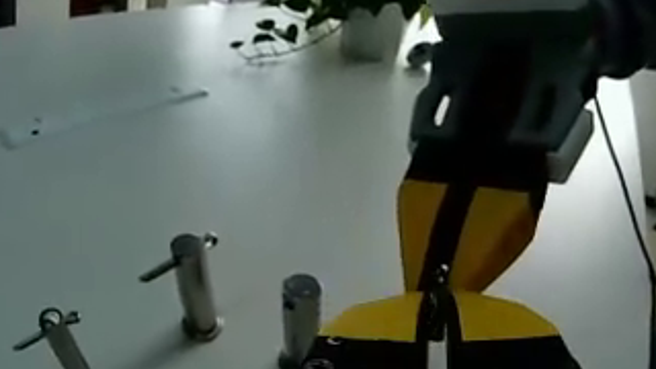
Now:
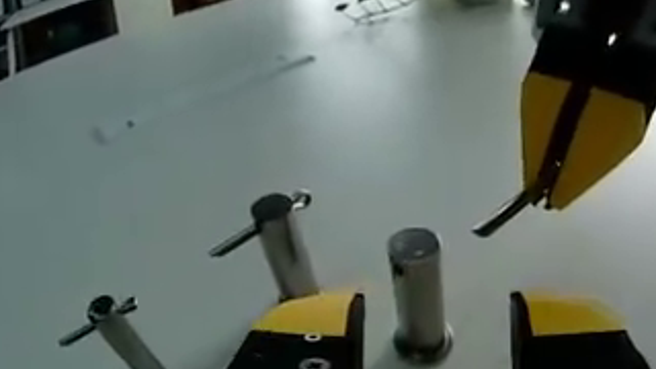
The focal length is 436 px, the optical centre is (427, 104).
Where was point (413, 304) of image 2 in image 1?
[297, 332]
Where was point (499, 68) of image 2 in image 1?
[378, 130]
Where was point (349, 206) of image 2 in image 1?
[237, 244]
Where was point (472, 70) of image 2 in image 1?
[350, 128]
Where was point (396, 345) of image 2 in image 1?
[279, 364]
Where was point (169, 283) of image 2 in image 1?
[82, 297]
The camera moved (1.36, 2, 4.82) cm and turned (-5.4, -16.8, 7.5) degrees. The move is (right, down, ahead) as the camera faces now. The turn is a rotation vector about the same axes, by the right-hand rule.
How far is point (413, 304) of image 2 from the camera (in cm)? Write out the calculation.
Same point in image 1: (297, 332)
Lens distortion: too large to triangulate
Estimated depth ≈ 15.5 cm
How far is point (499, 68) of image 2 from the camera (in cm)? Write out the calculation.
Same point in image 1: (378, 130)
Lens distortion: small
Without the rotation = (378, 130) rotated by (5.4, 16.8, -7.5) degrees = (508, 87)
Disparity in y = 87 - 68 = 19 px
Pixels from centre = 87 - 104 = -17 px
Depth = (focal length × move down - pixels from centre × move ahead) / disparity = (436 × 2 - (-17) × 4.82) / 19 = (872 - (-81.94)) / 19 = 953.94 / 19 = 50.2 cm
